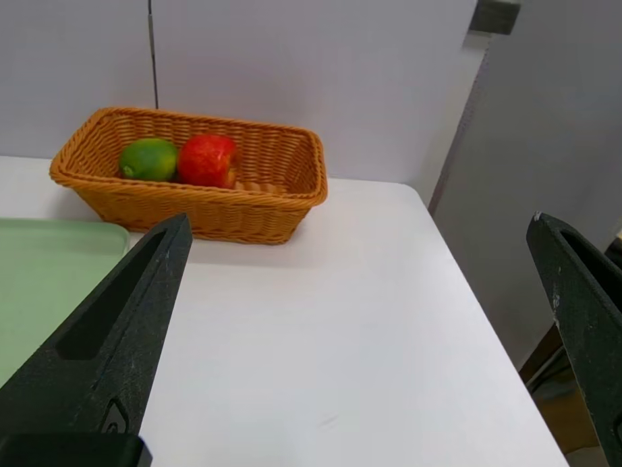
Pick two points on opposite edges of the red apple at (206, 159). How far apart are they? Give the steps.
Actual size ≈ 6.7 cm
Edge pixels: (179, 156), (234, 163)
Size in pixels = √((234 - 179)² + (163 - 156)²) = 55 px
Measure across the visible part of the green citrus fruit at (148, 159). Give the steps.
Actual size ≈ 6.7 cm
Edge pixels: (119, 159), (177, 159)
Size in pixels = 177 - 119 = 58 px
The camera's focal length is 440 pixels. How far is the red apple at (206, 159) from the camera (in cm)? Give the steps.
Depth = focal length × actual size / size in pixels = 440 × 6.7 / 55 = 53.6 cm
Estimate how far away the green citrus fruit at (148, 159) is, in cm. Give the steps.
Depth = focal length × actual size / size in pixels = 440 × 6.7 / 58 = 50.8 cm
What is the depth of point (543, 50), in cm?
73.9
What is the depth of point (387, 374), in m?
0.410
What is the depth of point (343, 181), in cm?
68.6
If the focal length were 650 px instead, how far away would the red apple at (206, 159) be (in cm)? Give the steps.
Depth = focal length × actual size / size in pixels = 650 × 6.7 / 55 = 79.2 cm
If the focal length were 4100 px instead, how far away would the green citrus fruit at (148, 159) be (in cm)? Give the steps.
Depth = focal length × actual size / size in pixels = 4100 × 6.7 / 58 = 473.6 cm
